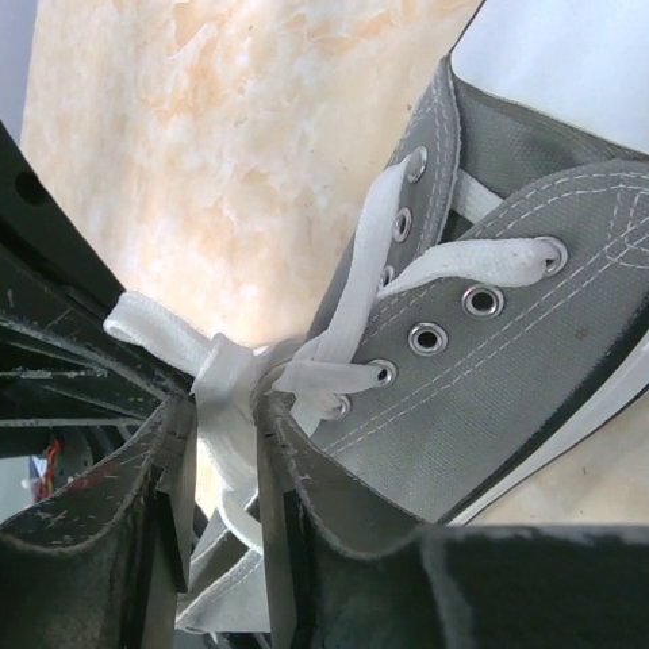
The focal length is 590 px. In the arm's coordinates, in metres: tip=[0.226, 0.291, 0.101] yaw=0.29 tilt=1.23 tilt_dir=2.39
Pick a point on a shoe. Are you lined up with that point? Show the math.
Shoe: pixel (590, 188)
Spot straight below the gripper: (232, 408)
Gap right in the picture ≈ 0.072 m
Gap up in the picture ≈ 0.046 m
Picture right, in the arm's axes = (cos(yaw), sin(yaw)) = (cos(0.29), sin(0.29)) = (0.958, 0.286)
Picture up, in the arm's axes = (-sin(yaw), cos(yaw)) = (-0.286, 0.958)
Move = gap right × picture right + gap up × picture up = 0.072 × (0.958, 0.286) + 0.046 × (-0.286, 0.958) = (0.056, 0.065) m
Target = tip + move = (0.226, 0.291) + (0.056, 0.065) = (0.282, 0.356) m
Distance to move = √(0.056² + 0.065²) = 0.086 m
Lined up (within 0.02 m)? 0.086 ≥ 0.02, so no
